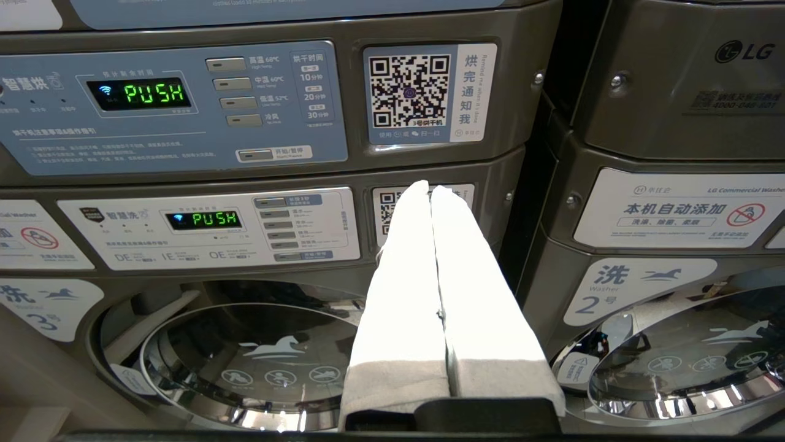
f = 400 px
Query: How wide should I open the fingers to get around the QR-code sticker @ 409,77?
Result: 0.061 m
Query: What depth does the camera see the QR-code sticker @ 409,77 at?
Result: 0.307 m
